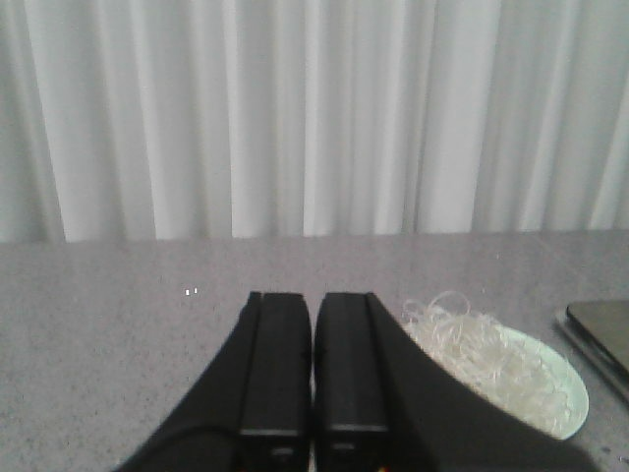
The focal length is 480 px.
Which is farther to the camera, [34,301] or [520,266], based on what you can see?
[520,266]

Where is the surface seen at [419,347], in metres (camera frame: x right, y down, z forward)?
(0.019, 0.024, 0.088)

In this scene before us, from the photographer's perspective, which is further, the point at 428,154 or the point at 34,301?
the point at 428,154

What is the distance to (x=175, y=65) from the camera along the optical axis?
2.450 feet

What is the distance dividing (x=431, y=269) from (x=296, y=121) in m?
0.322

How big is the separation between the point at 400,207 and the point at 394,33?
0.964ft

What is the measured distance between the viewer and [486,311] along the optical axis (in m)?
0.640

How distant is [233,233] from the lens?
0.858m

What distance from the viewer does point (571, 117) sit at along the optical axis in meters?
0.826

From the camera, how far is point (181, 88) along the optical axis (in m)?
0.762

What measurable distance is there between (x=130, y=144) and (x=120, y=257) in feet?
0.606

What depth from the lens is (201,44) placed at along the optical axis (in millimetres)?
742

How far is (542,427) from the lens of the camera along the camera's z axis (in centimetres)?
42.2

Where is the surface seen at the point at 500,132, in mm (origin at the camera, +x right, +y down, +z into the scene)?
(320, -141, 837)

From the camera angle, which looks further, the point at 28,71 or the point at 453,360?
the point at 28,71

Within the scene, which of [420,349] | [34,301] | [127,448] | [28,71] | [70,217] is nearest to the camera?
[420,349]

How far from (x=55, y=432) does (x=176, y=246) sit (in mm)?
397

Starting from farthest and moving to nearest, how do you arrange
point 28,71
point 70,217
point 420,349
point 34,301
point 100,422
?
point 70,217, point 28,71, point 34,301, point 100,422, point 420,349

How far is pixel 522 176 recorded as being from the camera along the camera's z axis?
861 mm

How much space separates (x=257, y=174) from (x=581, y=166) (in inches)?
22.56

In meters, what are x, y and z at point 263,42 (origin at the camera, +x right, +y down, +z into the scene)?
(-0.079, -0.263, 0.743)

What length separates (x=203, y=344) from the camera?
1.888 feet

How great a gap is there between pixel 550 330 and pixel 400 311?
18.3 cm
